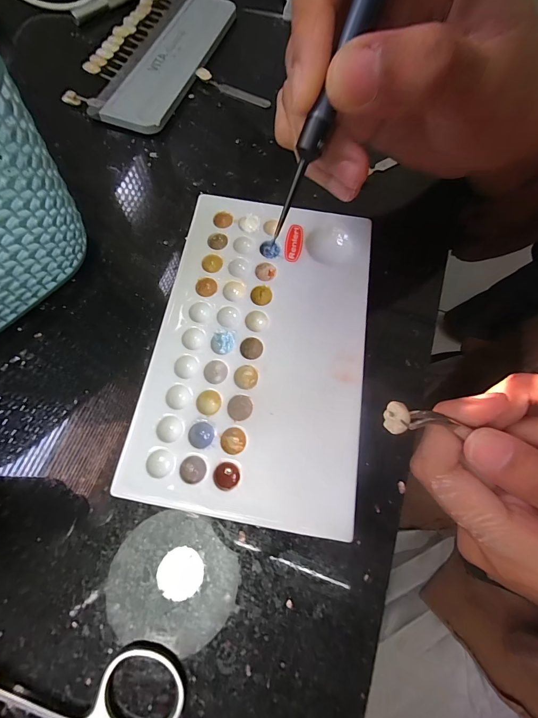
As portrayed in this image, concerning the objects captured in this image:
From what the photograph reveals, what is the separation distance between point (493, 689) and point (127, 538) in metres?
0.32

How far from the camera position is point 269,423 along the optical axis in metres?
0.13

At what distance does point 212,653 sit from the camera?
0.12 meters

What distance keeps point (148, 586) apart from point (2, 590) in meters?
0.05

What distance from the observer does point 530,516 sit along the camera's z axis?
11.7cm

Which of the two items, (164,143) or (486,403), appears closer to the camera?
(486,403)

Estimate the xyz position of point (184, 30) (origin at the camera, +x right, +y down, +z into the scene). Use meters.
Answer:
(-0.062, -0.242, 0.237)

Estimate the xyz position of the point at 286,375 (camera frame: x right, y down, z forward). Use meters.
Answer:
(0.008, 0.007, 0.141)

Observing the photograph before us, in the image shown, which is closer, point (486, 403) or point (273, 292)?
point (486, 403)

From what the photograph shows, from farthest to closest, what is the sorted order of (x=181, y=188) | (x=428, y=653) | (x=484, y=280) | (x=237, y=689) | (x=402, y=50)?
(x=484, y=280) → (x=428, y=653) → (x=181, y=188) → (x=237, y=689) → (x=402, y=50)

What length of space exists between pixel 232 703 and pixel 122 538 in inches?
2.66

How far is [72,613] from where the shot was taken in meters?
0.12

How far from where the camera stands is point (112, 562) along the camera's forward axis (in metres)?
0.12

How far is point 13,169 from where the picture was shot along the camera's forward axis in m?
0.11

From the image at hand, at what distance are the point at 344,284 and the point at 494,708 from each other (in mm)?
340

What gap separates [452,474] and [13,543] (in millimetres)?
171

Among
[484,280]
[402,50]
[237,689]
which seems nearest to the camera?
[402,50]

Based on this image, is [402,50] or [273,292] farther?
[273,292]

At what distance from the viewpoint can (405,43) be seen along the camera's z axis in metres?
0.09

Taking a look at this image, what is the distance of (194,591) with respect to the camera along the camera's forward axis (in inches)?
4.74

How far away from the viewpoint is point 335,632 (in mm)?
119

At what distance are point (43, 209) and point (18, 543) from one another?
0.13 meters

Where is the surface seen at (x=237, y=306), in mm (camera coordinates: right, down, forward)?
(-15, -25, 153)
